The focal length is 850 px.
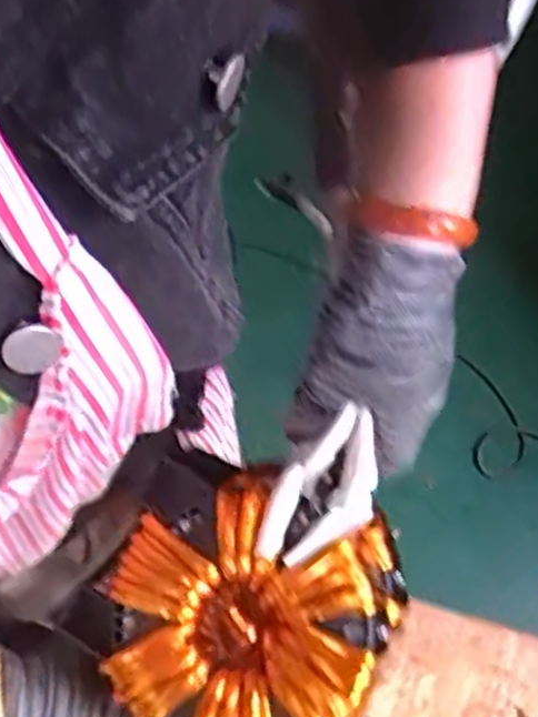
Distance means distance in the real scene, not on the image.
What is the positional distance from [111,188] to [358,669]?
0.239 meters

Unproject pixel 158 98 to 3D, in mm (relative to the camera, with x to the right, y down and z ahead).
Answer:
(-31, -73, 251)

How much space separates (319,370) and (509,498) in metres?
1.123

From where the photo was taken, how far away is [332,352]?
409 millimetres

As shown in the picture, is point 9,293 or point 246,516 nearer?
point 9,293

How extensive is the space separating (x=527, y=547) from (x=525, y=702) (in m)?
0.814

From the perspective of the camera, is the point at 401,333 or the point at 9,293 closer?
the point at 9,293

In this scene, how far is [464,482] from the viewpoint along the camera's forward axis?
57.32 inches

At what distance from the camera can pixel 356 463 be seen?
411 millimetres

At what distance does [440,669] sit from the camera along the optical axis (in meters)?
0.630

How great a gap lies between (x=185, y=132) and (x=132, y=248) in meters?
0.037

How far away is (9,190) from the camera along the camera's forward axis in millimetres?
223

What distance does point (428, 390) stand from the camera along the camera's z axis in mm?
418

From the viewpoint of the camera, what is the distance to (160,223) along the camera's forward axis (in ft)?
0.901

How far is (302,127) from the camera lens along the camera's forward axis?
2.182ft

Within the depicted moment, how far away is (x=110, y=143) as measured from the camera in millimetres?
246

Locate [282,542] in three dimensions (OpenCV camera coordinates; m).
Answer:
(0.006, 0.085, 0.388)

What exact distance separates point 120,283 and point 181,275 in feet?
0.096

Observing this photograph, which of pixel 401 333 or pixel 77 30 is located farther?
pixel 401 333

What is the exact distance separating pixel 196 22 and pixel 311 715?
0.277 metres

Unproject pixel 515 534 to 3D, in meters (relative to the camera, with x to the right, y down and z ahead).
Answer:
(0.415, 0.297, 1.414)
